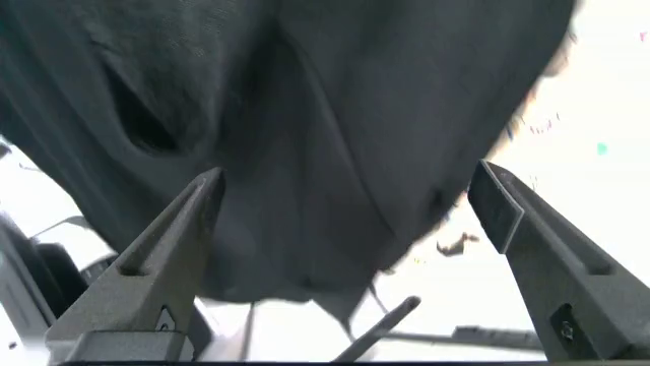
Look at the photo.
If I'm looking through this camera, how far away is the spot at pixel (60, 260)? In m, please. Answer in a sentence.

The spot at pixel (60, 260) is at a depth of 0.366 m.

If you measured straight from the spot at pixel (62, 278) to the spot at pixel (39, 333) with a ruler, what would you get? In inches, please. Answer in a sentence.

In the real scene, the spot at pixel (62, 278) and the spot at pixel (39, 333) are separated by 3.5 in, point to point.

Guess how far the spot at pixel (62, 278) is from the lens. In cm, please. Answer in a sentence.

From where the picture was taken, the spot at pixel (62, 278) is about 35.0 cm away.

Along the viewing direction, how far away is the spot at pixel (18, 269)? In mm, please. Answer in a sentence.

The camera is separated from the spot at pixel (18, 269) by 293 mm.

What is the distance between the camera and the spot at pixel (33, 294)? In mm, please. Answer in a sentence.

The z-distance from the camera to the spot at pixel (33, 294) is 289 mm.

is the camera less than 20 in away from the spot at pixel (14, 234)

Yep

